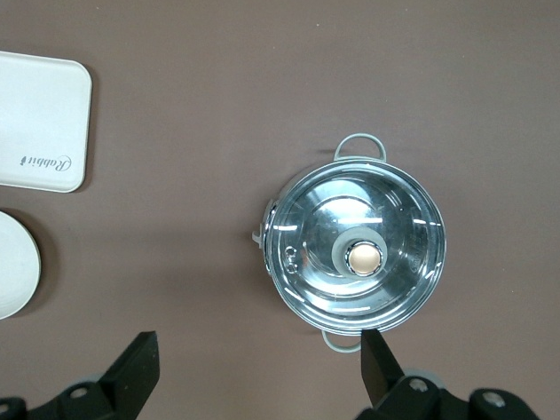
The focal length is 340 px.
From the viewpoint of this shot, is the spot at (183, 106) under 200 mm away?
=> no
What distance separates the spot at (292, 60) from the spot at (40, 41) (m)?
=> I'd say 0.426 m.
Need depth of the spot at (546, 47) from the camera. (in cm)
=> 56.6 cm, roughly.
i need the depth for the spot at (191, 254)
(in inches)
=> Looks like 23.8 in.
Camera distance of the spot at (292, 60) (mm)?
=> Roughly 574 mm from the viewpoint.
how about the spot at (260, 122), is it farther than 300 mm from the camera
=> yes
